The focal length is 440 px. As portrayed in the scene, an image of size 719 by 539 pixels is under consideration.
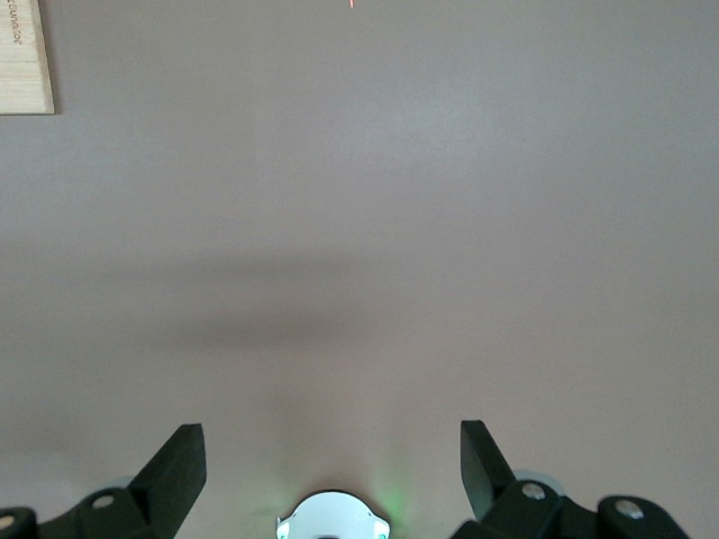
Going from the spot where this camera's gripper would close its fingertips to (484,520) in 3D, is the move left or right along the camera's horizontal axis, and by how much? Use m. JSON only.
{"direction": "right", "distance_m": 0.038}

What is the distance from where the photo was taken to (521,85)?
593 millimetres

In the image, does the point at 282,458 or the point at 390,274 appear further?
the point at 282,458

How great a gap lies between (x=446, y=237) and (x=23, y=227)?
62.7 cm

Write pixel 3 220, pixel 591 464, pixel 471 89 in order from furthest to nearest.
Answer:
1. pixel 591 464
2. pixel 3 220
3. pixel 471 89

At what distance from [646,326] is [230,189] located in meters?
0.661

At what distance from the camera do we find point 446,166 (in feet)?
2.024

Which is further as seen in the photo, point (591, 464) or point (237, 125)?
point (591, 464)

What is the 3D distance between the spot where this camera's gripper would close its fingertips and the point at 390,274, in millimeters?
493

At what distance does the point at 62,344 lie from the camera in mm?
678

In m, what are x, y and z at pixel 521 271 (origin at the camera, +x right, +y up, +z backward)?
(0.238, 0.000, -0.648)

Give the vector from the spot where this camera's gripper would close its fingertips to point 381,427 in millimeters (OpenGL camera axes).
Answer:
(42, -194, -541)

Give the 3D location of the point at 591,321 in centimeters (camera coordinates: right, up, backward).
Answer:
(35.2, -7.8, -66.3)

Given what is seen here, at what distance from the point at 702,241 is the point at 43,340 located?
1017 millimetres

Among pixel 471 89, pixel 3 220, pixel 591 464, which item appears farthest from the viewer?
pixel 591 464

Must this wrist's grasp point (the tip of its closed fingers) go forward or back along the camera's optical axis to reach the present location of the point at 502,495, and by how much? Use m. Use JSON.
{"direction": "back", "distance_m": 0.056}

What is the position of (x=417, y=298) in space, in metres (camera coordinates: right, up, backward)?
(0.083, -0.041, -0.658)

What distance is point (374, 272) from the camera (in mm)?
650

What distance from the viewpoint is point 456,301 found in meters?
0.659

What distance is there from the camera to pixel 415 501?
0.735 meters

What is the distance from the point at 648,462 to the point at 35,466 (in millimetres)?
1026

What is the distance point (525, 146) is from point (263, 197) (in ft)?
1.243

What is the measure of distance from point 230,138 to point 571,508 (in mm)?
610

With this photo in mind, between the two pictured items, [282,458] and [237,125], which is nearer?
[237,125]

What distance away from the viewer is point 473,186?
623mm

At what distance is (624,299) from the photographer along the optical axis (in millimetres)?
655

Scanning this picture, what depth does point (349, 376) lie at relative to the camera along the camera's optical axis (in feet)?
2.252
